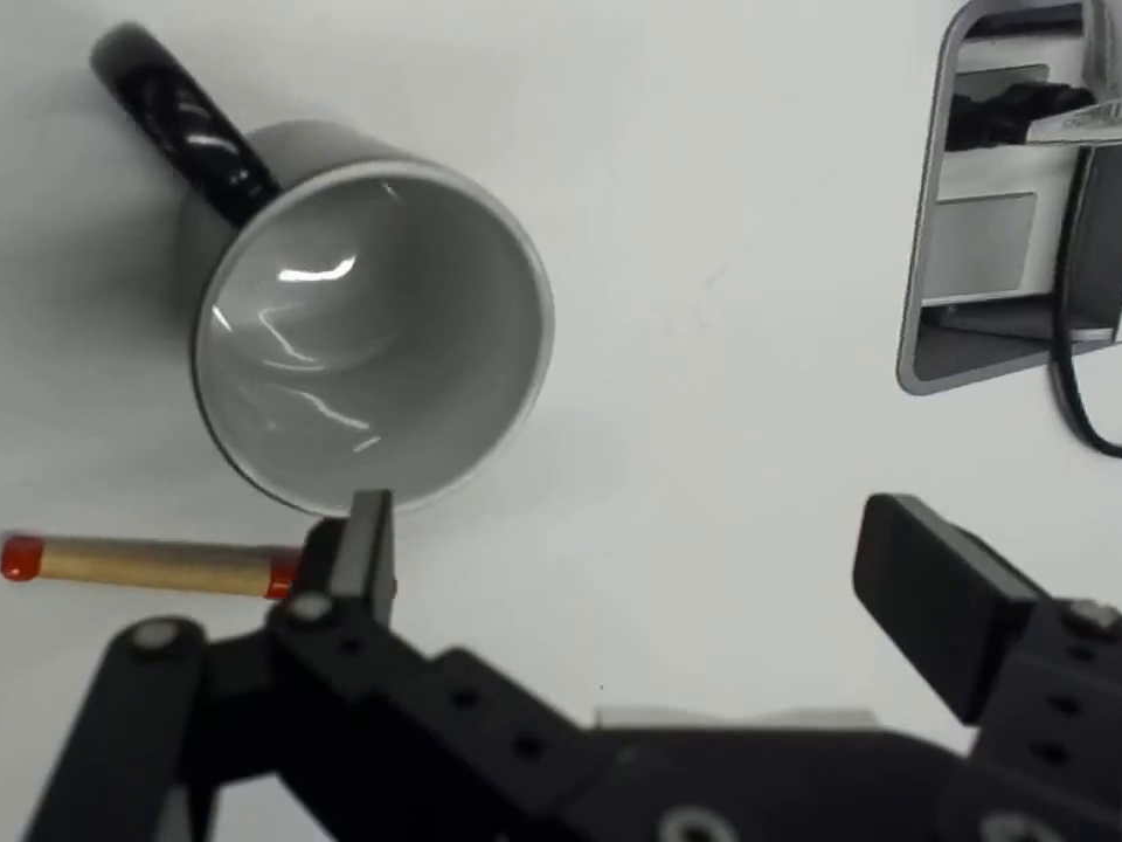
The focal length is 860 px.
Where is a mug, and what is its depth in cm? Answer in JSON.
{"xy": [361, 270], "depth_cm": 28.0}
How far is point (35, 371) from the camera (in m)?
0.259
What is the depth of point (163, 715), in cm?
9.4
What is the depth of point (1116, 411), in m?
0.445
